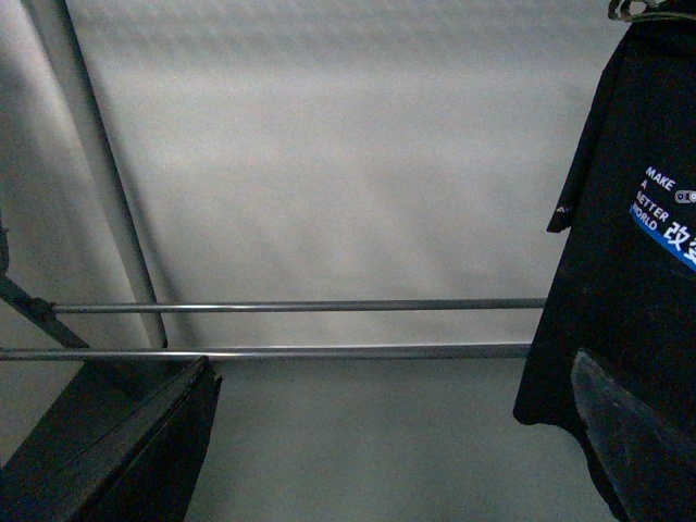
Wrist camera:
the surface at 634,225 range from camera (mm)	635
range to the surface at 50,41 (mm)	954
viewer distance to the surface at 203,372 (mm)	91
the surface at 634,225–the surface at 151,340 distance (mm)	1307
